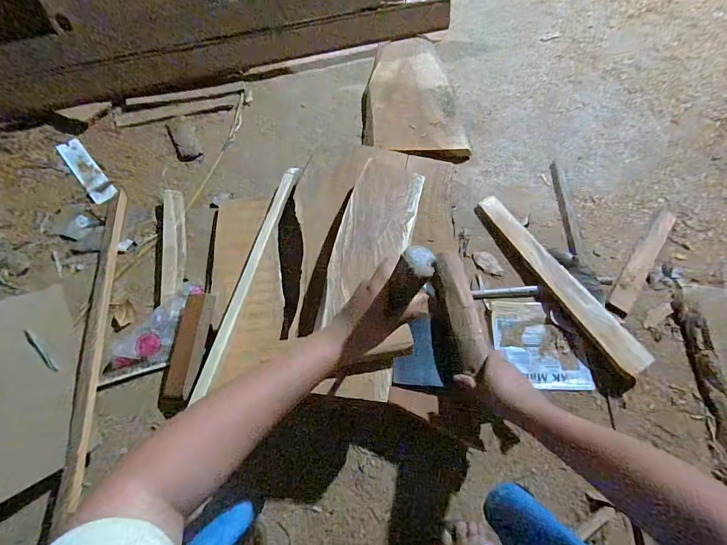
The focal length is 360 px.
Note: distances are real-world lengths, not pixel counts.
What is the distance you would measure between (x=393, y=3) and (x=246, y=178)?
676 mm

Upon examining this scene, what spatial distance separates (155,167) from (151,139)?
88 mm

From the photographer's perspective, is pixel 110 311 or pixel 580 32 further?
pixel 580 32

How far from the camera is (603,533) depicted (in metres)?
0.560

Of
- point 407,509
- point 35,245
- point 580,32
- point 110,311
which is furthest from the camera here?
point 580,32

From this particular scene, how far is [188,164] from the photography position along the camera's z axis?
33.82 inches

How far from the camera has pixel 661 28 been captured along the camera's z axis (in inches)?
44.38

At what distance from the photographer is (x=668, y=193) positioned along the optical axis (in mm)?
845

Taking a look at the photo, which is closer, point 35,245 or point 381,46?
point 35,245

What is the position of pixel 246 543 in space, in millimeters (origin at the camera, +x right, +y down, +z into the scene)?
(-167, 385, 518)

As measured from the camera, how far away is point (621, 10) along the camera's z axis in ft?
3.874

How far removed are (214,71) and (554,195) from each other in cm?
95.2

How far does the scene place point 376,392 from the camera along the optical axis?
51.9 cm

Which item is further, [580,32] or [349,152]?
[580,32]

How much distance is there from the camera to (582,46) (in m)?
1.093

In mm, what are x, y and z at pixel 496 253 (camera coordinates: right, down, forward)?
(284, -43, 769)

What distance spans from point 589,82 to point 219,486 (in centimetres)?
126.3

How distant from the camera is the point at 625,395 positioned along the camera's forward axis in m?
0.645

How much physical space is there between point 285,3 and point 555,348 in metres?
1.066

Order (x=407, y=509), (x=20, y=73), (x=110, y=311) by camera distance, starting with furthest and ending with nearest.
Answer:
(x=20, y=73) > (x=110, y=311) > (x=407, y=509)

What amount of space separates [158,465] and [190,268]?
0.532m

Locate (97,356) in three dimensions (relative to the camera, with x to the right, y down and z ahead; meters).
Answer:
(-0.480, 0.151, 0.647)

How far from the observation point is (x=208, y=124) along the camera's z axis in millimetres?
910
